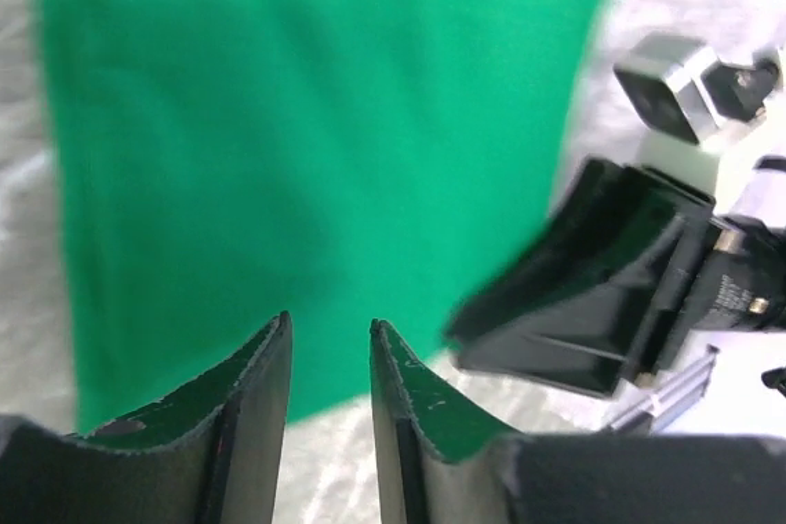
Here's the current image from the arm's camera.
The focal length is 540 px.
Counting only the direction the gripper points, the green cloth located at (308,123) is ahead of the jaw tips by 7.7 centimeters.
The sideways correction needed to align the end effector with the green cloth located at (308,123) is 1.0 centimeters to the left.
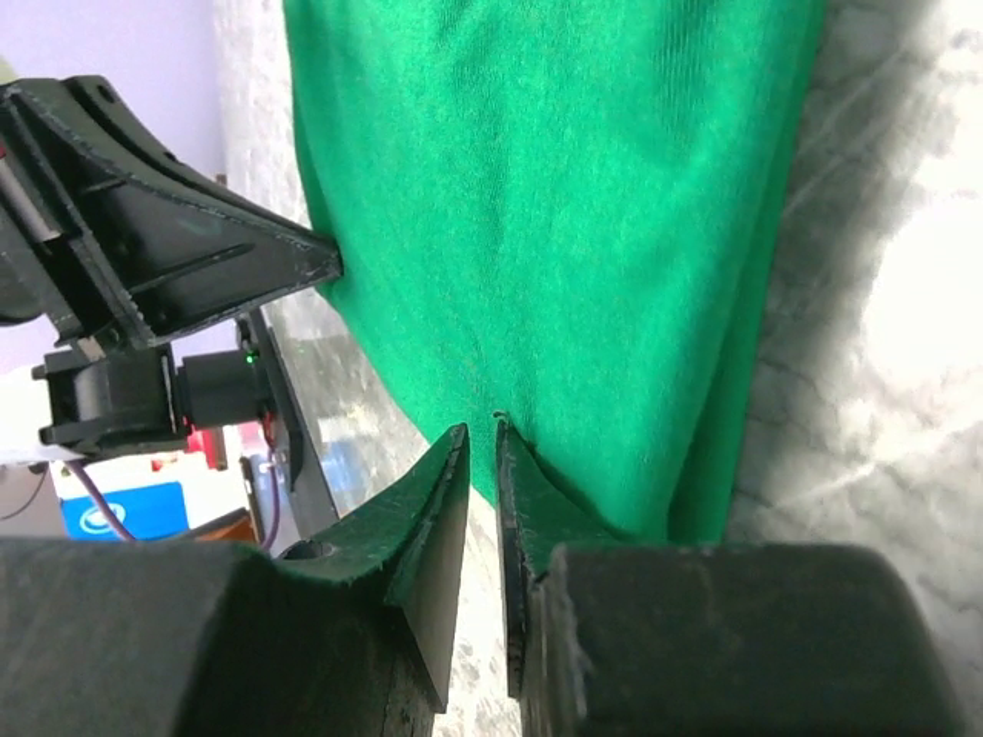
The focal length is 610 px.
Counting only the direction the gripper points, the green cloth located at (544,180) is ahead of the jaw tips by 2.0 centimeters.
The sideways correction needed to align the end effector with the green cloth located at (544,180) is 1.3 centimeters to the right.
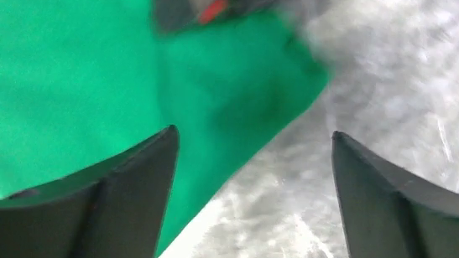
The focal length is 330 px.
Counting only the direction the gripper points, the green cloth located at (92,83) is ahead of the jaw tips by 6.3 centimeters.
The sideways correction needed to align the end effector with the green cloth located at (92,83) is 11.1 centimeters to the left.
